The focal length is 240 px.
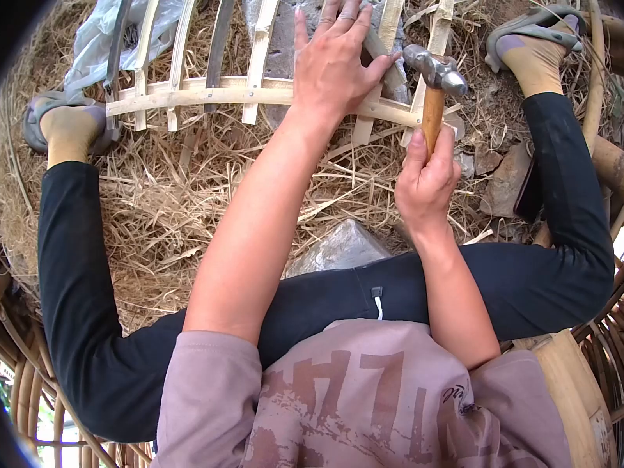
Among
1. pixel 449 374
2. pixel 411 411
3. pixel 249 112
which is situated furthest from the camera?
pixel 249 112

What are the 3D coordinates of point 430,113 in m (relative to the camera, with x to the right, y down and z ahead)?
(0.106, -0.113, 0.181)

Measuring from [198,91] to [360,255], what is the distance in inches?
14.71

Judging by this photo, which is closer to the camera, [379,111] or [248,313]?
[248,313]

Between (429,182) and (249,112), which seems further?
(249,112)

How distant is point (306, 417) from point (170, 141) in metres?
0.45

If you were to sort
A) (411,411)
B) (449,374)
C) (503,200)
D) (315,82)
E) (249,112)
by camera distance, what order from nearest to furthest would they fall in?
(411,411) < (449,374) < (315,82) < (249,112) < (503,200)

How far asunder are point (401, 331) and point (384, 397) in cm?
8.0

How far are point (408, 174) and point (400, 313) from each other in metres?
0.20

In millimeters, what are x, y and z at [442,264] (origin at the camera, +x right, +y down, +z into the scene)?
(155, 36, 255)

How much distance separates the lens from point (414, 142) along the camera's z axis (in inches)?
8.71

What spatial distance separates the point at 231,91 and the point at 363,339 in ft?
1.04

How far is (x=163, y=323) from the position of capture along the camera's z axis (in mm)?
233

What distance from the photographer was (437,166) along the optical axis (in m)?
0.21

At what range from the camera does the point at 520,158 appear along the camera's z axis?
1.068 ft

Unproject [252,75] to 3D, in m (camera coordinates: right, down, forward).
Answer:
(-0.077, -0.194, 0.242)

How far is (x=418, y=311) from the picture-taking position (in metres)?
0.32

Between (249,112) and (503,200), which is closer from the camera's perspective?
(249,112)

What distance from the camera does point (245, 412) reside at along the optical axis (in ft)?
0.51

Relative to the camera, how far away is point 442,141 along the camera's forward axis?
0.20 metres

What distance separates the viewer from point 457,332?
0.24m

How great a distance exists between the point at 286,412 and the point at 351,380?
70 mm

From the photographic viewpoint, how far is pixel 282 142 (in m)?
0.22
